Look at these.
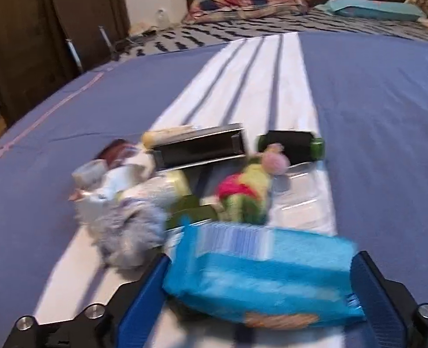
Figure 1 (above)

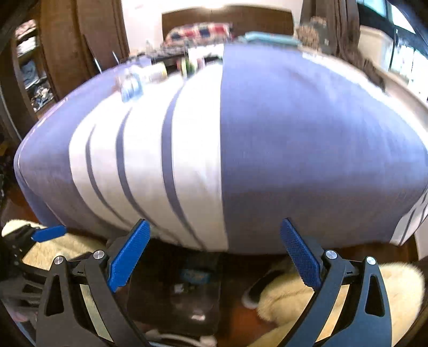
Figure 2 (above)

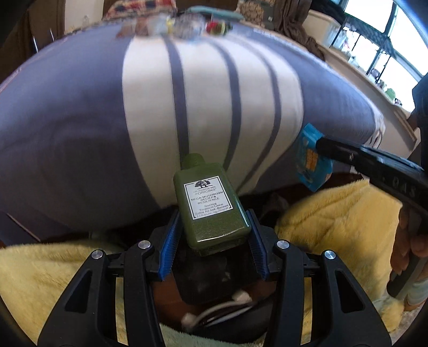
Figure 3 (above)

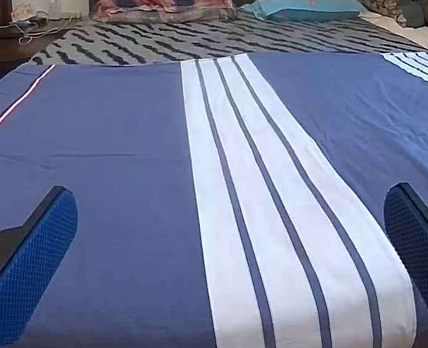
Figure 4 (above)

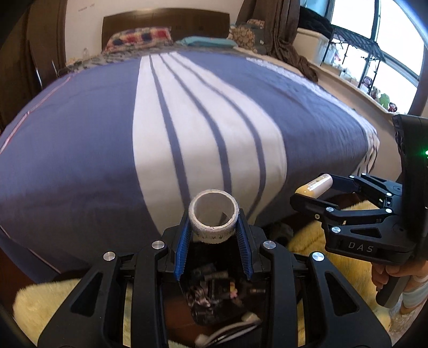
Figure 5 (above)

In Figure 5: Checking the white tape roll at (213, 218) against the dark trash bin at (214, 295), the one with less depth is the white tape roll.
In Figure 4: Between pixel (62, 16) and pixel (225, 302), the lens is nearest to pixel (225, 302).
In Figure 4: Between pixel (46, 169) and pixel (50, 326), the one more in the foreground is pixel (50, 326).
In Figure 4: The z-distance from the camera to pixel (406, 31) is 1443mm.
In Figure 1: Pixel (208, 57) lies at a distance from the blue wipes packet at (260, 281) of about 612mm.
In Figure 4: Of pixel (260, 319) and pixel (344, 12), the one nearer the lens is pixel (260, 319).
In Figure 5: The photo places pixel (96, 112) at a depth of 215mm.
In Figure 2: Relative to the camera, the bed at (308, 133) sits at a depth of 127mm.
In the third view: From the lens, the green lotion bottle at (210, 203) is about 101mm away.
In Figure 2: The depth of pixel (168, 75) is 251mm.
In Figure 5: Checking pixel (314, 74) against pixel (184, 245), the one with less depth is pixel (184, 245).
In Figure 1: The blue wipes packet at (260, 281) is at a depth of 104mm.
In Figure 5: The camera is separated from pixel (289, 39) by 1069mm.
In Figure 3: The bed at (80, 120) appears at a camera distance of 101mm.
